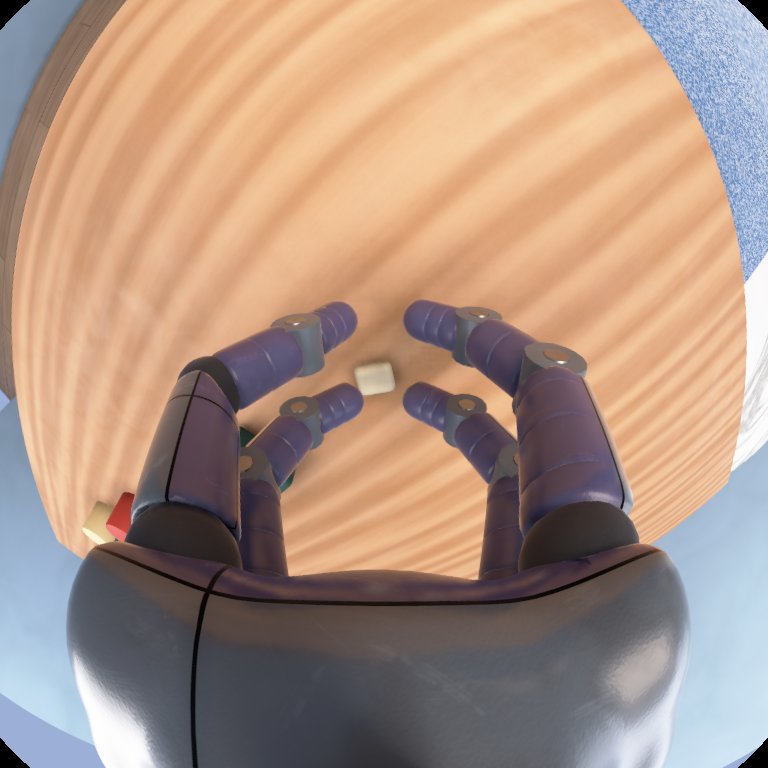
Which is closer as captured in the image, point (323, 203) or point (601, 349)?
point (323, 203)

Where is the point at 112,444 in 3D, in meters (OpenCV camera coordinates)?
(-0.271, 0.060, 0.228)

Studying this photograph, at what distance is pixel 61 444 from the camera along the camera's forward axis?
235mm

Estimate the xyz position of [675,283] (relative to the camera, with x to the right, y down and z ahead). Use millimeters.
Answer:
(209, -72, 149)

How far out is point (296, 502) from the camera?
0.858 ft

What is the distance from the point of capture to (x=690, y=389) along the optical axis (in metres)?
0.201

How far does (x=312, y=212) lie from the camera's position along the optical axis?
137 mm

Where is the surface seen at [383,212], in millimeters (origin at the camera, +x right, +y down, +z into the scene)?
(0, -83, 138)

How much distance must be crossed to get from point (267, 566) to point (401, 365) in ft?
0.439

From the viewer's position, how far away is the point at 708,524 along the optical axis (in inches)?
26.35

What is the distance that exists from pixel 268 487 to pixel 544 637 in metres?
0.102

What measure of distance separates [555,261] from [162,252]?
0.739 ft

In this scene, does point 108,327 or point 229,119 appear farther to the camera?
point 108,327

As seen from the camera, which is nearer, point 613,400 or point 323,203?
point 323,203

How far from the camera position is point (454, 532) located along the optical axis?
29.5 cm

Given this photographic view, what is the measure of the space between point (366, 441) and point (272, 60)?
242 millimetres

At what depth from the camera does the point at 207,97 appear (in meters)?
0.095

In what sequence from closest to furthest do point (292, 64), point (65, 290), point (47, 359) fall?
point (292, 64), point (65, 290), point (47, 359)

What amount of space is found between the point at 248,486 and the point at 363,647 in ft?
0.302

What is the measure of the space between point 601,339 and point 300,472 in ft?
0.799

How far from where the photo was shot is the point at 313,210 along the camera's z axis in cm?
13.6

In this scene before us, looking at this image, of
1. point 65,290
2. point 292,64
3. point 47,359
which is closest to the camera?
point 292,64

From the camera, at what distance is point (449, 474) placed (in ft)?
0.792
